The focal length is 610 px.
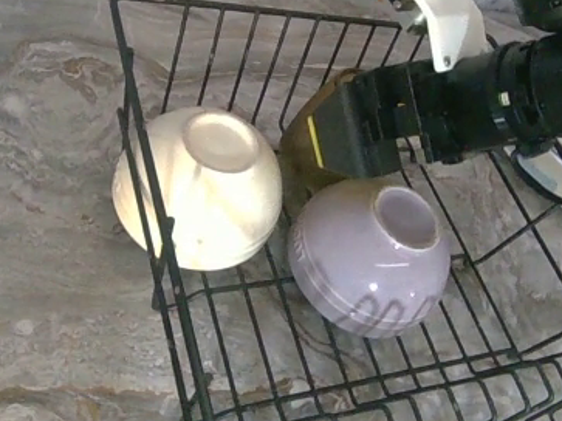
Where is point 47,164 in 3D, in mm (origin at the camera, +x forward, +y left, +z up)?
(420, 165, 32)

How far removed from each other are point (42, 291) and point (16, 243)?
3.7 centimetres

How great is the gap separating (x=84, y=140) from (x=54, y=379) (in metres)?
0.177

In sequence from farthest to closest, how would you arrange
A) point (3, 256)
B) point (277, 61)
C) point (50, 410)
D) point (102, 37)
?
1. point (277, 61)
2. point (102, 37)
3. point (3, 256)
4. point (50, 410)

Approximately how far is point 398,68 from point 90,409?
0.264 m

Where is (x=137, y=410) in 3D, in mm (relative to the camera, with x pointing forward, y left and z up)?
(358, 84, -117)

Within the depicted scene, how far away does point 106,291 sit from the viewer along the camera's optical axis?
389 millimetres

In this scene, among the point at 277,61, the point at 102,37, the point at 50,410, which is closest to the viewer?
the point at 50,410

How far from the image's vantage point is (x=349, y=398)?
41.7cm

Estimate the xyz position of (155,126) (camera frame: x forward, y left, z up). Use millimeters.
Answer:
(383, 80, 54)

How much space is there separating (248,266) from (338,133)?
4.92 inches

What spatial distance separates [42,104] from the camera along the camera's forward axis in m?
0.446

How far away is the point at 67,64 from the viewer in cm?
47.5

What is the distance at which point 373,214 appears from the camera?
1.271 feet

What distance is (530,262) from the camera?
22.07 inches

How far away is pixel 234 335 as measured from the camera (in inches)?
16.08

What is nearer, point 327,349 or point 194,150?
point 194,150

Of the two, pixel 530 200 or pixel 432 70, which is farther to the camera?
pixel 530 200

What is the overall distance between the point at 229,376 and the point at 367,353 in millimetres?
107

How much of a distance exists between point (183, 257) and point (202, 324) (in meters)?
0.053

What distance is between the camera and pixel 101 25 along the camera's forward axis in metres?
0.512

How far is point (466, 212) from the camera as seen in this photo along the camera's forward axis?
0.564 m

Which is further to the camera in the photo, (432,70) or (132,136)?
(132,136)
